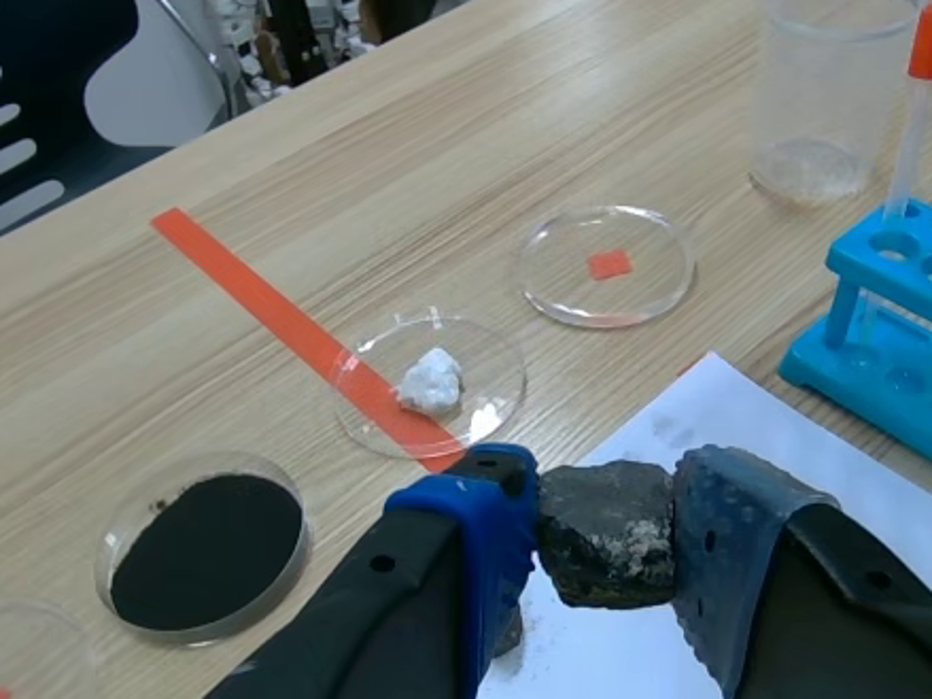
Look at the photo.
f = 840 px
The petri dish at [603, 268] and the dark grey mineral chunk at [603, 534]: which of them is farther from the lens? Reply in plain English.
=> The petri dish is the farther one.
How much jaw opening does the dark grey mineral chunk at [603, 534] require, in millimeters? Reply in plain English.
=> 23 millimetres, roughly.
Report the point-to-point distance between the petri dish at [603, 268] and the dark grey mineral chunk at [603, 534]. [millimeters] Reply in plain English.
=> The distance is about 311 millimetres.
